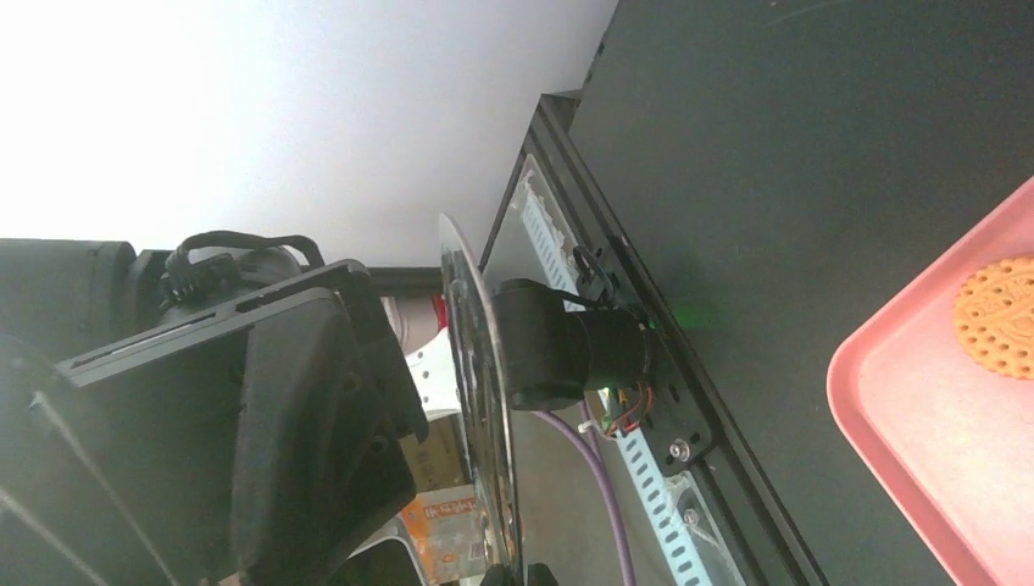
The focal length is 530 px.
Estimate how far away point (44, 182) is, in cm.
51.8
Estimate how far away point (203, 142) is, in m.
0.532
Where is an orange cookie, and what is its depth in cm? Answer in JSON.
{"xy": [993, 314], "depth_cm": 20.6}
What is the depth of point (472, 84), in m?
0.564
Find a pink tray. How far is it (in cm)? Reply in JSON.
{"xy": [935, 418], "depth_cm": 23.5}
